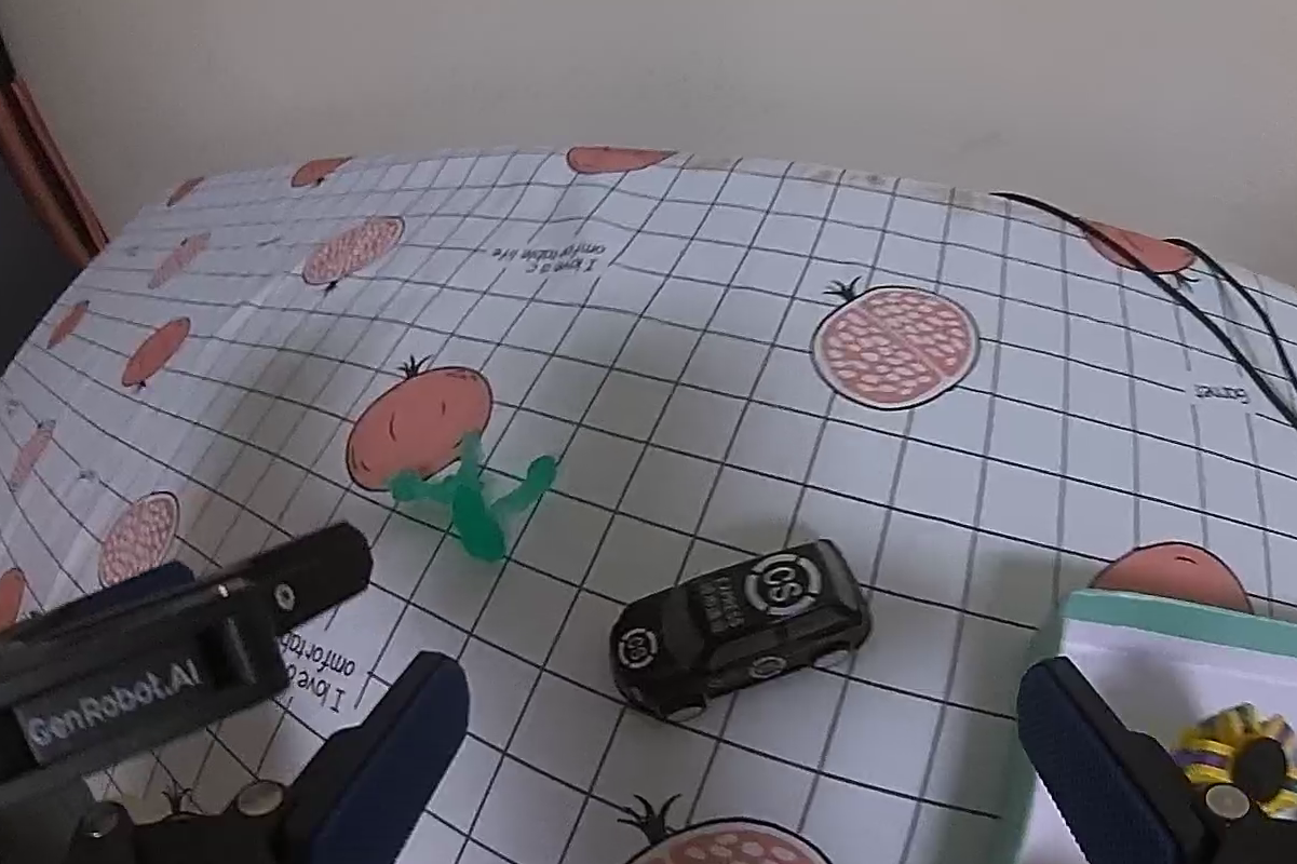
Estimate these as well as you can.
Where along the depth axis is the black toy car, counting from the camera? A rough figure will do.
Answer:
17cm
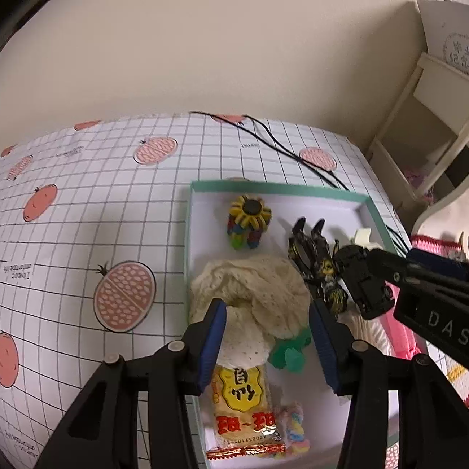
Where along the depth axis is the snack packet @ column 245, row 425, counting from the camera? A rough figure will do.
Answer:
11cm
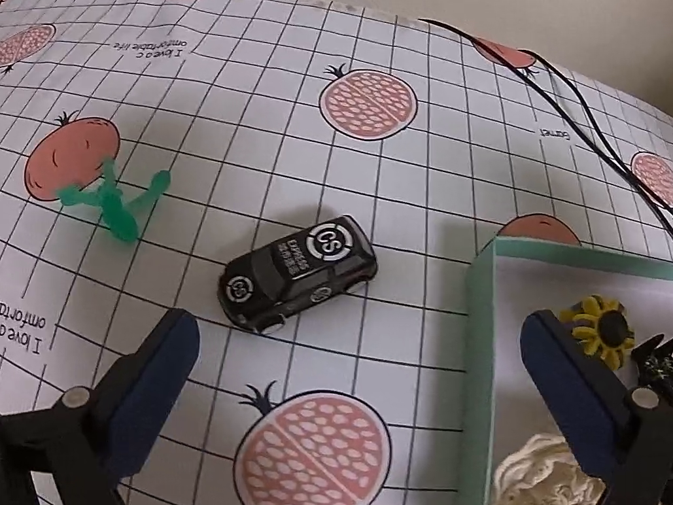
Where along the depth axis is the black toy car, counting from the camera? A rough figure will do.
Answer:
16cm
